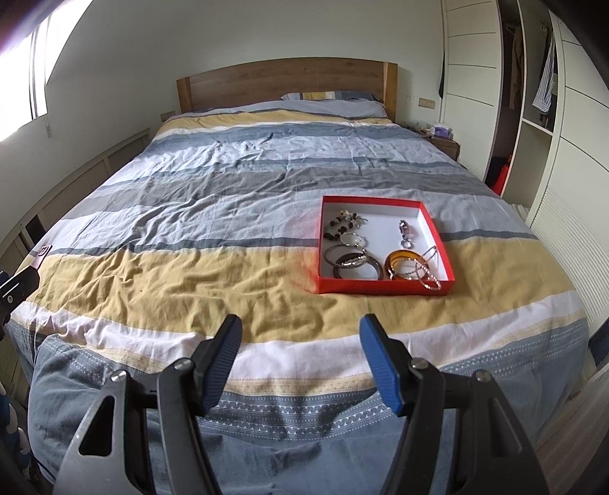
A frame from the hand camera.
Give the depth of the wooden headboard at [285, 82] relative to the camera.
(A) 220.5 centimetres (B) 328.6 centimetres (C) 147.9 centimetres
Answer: (C)
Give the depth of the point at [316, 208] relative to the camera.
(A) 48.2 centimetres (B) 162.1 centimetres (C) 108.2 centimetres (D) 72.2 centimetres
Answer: (A)
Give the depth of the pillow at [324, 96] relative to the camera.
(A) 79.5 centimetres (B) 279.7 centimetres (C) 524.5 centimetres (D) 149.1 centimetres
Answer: (D)
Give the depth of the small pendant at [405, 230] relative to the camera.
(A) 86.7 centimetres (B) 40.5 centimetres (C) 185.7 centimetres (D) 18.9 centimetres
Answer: (B)
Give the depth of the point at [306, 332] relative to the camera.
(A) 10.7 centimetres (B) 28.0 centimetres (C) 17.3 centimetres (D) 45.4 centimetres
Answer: (B)
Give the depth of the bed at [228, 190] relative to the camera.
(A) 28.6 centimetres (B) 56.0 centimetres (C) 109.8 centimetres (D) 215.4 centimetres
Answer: (B)
